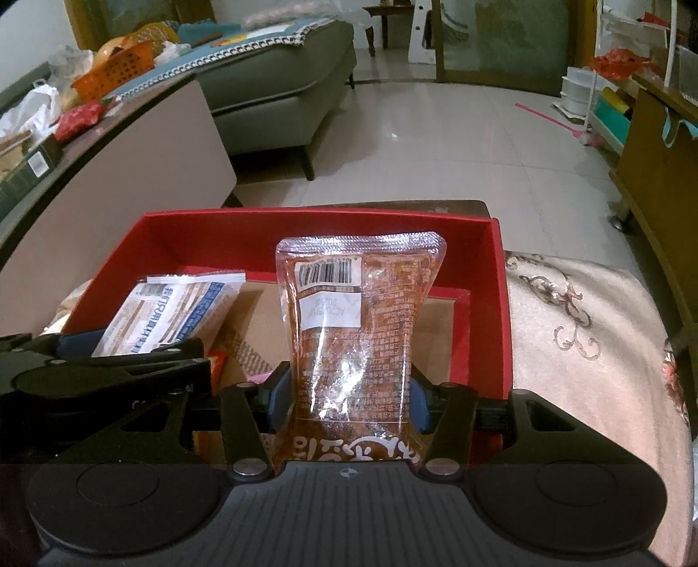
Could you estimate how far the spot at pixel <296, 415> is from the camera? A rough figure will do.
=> 13 centimeters
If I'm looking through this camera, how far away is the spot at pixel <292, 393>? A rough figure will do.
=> 13 centimeters
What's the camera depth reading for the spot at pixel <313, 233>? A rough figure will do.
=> 22 centimeters
